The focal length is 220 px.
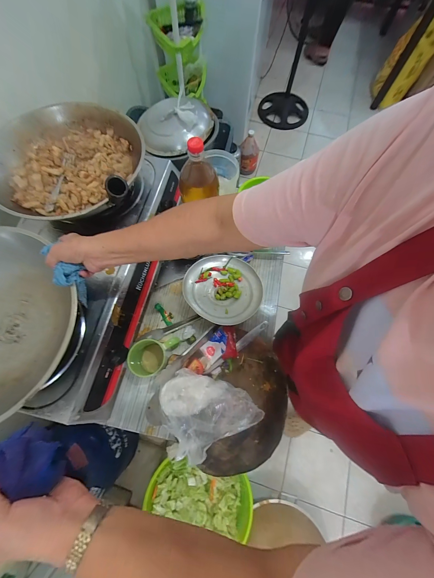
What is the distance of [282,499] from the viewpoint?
95.3cm

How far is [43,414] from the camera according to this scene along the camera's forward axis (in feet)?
1.426

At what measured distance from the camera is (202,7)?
1002 mm

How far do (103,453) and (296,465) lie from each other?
90.3 centimetres

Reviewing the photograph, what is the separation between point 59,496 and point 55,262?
0.329m

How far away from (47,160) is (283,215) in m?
0.604

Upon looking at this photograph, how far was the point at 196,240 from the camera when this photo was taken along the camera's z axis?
1.142ft

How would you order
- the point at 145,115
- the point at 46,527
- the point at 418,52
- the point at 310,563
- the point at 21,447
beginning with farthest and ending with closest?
the point at 418,52
the point at 145,115
the point at 21,447
the point at 46,527
the point at 310,563

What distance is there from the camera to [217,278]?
0.634 m

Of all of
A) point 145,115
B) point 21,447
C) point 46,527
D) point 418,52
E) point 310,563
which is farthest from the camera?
point 418,52

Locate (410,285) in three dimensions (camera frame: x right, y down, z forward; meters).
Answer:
(0.152, -0.003, 0.175)

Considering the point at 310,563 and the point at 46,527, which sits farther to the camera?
the point at 46,527

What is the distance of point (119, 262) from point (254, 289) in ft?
1.133

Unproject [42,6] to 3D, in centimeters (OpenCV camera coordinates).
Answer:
(-64.7, -104.5, 82.3)

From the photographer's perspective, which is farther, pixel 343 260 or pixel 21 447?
pixel 21 447

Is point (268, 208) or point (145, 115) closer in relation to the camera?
point (268, 208)

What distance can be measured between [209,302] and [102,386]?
1.021ft

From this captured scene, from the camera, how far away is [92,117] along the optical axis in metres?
0.584

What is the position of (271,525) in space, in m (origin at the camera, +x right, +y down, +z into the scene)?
(0.239, 1.043, 0.982)

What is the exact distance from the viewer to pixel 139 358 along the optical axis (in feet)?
1.671

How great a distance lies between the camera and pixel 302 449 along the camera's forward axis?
1.157 metres

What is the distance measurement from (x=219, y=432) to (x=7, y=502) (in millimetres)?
331

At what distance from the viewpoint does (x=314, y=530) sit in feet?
3.225
